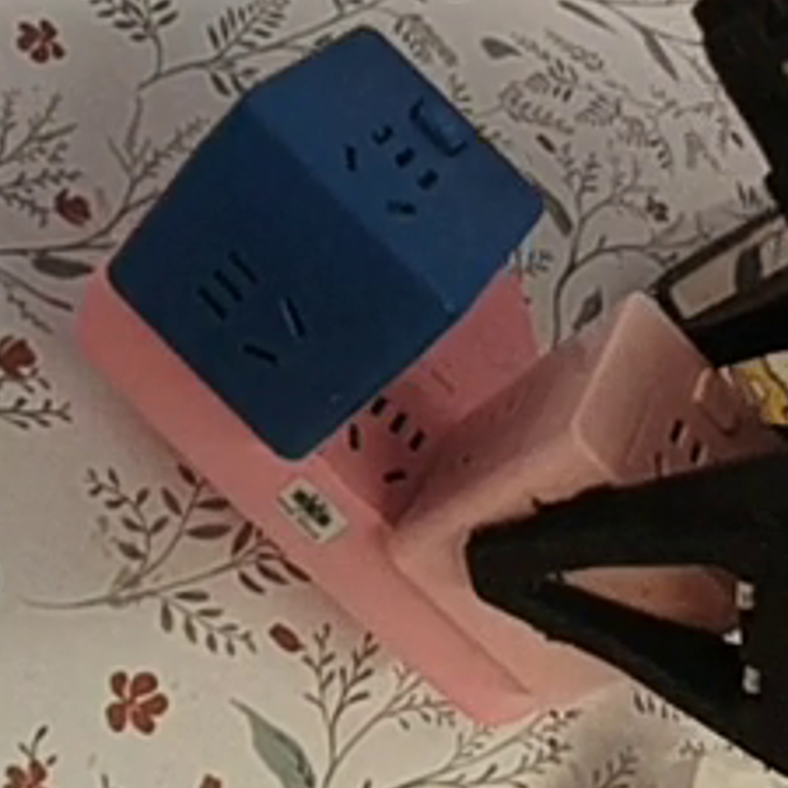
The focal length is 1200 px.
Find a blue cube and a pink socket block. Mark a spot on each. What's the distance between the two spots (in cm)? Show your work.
Blue cube: pixel (344, 211), depth ≈ 22.3 cm
Pink socket block: pixel (625, 404), depth ≈ 23.5 cm
Gap in the image plane ≈ 6.7 cm
Depth gap = 23.5 - 22.3 = 1.2 cm
Straight-line distance = √(gap in the image plane² + depth gap²) = √(6.7² + 1.2²) = 6.8 cm
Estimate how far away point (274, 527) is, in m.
0.269
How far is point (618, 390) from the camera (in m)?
0.234
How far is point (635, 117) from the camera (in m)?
0.545
